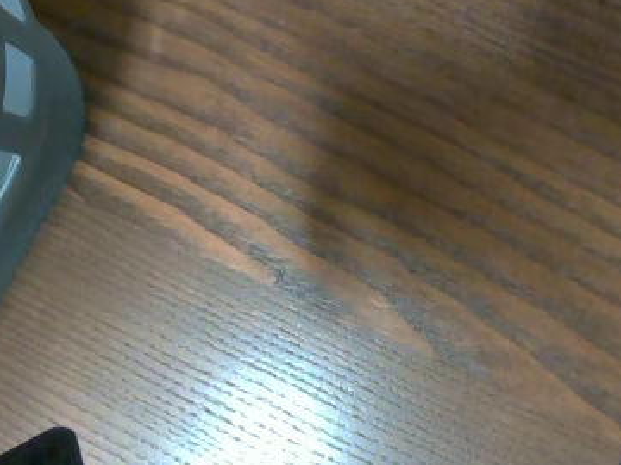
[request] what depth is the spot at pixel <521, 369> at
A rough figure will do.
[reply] 18 cm
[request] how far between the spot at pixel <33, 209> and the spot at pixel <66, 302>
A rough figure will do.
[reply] 4 cm
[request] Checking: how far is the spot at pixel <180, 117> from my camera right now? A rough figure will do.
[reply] 20 cm
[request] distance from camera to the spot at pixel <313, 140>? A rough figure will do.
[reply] 19 cm
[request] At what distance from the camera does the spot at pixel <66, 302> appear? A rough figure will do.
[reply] 21 cm
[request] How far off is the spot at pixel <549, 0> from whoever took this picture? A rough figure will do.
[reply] 18 cm
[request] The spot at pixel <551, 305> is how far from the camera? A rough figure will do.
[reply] 18 cm
